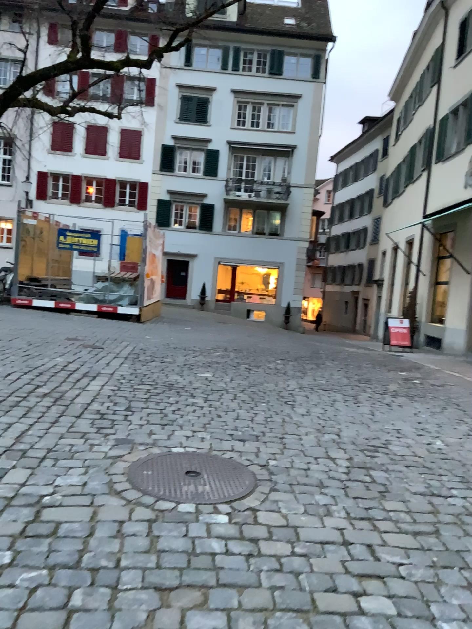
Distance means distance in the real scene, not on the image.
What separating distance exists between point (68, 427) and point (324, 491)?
1.91m

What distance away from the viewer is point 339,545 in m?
2.46

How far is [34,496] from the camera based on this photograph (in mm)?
2707

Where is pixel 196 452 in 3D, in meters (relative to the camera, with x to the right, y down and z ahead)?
(-0.26, 0.98, 3.53)

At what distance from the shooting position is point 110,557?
219 cm

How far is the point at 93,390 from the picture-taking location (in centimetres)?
489

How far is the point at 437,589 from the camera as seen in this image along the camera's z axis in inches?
86.7

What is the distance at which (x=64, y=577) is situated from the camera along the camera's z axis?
2.05 m

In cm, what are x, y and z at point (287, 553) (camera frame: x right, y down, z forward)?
(24, 111, 235)

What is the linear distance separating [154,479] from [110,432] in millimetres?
914

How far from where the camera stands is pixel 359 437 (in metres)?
4.24

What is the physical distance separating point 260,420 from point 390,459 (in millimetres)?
1182

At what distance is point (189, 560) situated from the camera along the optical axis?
2.22 m

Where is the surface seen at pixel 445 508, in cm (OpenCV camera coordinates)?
(121, 116, 301)

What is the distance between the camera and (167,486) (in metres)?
2.91
